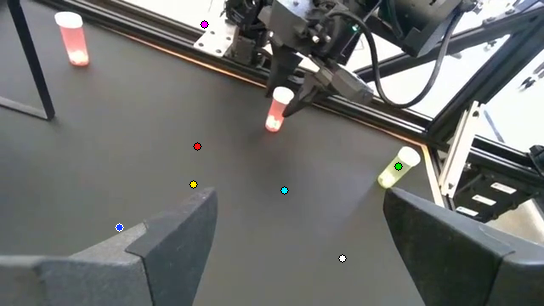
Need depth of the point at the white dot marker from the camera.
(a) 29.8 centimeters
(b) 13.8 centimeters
(a) 29.8 centimeters
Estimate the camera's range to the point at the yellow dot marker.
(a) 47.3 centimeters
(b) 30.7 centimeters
(b) 30.7 centimeters
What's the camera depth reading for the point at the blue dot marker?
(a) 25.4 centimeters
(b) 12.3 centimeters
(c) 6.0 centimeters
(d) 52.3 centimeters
(a) 25.4 centimeters
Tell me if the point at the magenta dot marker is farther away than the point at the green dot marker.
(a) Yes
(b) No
(a) Yes
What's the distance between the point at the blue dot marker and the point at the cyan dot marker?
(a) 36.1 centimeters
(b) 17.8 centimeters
(b) 17.8 centimeters
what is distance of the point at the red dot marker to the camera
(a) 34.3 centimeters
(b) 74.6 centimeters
(a) 34.3 centimeters
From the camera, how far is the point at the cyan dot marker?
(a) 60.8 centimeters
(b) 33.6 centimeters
(b) 33.6 centimeters
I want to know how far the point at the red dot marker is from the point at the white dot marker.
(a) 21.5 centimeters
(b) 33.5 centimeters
(a) 21.5 centimeters
